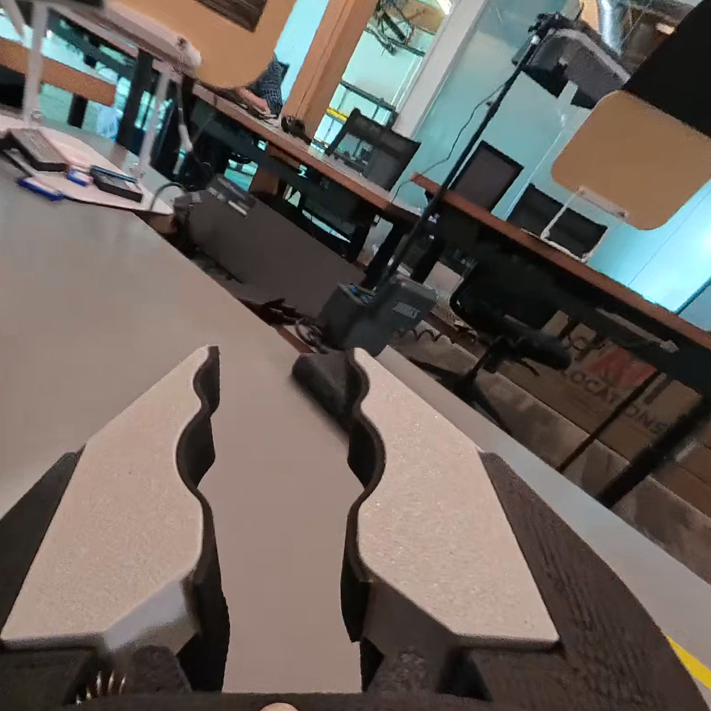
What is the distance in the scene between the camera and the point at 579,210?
3533 millimetres

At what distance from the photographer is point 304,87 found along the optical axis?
2.82m

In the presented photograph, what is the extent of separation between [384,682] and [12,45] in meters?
0.82

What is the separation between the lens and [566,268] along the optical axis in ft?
4.95

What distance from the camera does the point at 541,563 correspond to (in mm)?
75

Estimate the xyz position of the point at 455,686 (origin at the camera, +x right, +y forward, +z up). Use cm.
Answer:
(1.3, 6.5, -4.5)

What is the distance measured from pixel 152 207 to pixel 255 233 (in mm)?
123

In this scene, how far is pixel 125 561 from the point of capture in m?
0.07

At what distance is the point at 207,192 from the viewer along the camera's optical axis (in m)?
0.63

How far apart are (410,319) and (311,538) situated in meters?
0.29

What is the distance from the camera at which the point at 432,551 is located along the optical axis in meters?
0.07

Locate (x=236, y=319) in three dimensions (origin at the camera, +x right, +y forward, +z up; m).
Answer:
(-0.110, 0.424, 0.030)

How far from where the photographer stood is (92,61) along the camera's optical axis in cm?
264.2

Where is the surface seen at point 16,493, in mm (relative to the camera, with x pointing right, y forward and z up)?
(-134, 170, -55)

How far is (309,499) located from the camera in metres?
0.27
